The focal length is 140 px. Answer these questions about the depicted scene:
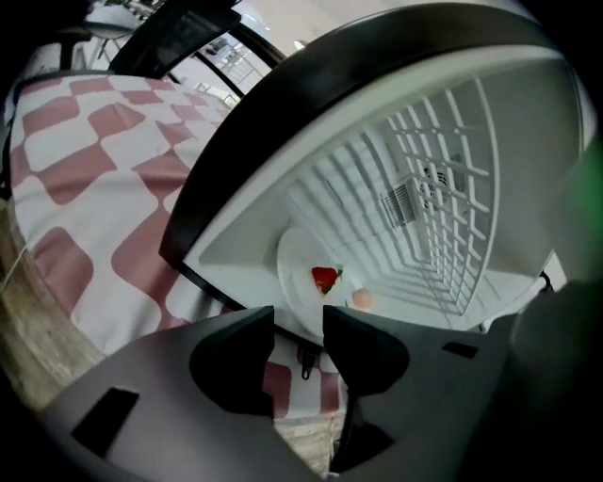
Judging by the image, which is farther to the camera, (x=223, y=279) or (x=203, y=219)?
(x=223, y=279)

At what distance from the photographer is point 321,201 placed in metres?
0.26

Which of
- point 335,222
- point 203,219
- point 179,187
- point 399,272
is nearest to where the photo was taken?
point 203,219

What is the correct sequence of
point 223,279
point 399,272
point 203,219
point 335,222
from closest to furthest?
point 203,219
point 223,279
point 335,222
point 399,272

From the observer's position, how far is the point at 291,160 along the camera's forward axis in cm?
4.5

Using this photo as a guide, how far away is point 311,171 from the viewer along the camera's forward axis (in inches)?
8.91

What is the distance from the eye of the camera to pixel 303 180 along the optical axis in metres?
0.24

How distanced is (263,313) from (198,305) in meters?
0.08

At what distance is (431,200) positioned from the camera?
163 mm

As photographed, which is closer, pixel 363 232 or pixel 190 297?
pixel 190 297

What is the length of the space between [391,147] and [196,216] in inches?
10.58

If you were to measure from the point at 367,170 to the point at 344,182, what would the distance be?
4.5 centimetres

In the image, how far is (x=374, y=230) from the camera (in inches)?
11.04

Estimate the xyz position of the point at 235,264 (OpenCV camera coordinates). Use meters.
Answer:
(-0.055, 0.020, 0.110)

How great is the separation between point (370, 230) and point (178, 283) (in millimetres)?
320

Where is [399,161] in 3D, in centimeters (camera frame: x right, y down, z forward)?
(16.2, -13.0, 19.2)

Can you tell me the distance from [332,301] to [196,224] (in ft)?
0.64

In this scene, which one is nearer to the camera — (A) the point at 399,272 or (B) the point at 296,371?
(B) the point at 296,371

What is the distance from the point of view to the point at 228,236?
115mm

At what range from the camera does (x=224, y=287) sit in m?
0.10

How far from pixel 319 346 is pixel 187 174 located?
30.0 centimetres

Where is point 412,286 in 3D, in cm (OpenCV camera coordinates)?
(26.3, 11.2, 27.9)

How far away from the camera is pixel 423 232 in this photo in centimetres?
24.8
